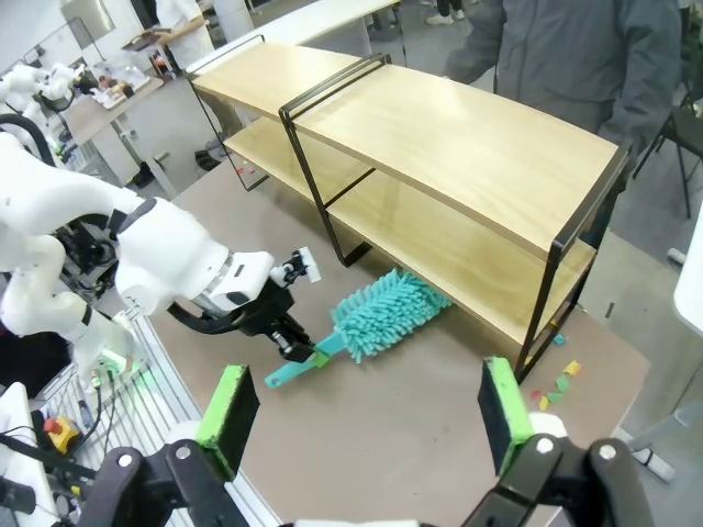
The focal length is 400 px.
> Report the point-to-point distance between the shelves at (439, 142) and pixel (565, 100).
Approximately 418 millimetres
> Report the point-to-point distance between pixel (312, 54) and pixel (108, 370).
Approximately 896 millimetres
> Report the point-to-point distance between pixel (461, 473) and pixel (289, 112).
Approximately 579 millimetres
> Report the point-to-point distance between pixel (623, 295) and pixel (594, 299).
Approximately 145 millimetres
> Determine whether pixel (461, 473) or the shelves at (439, 142) is closer to the camera.
The shelves at (439, 142)
> what depth is pixel (289, 112) at
Approximately 529 millimetres
> How far does pixel (108, 370) lie from the point of view of this shot?
Approximately 875 millimetres
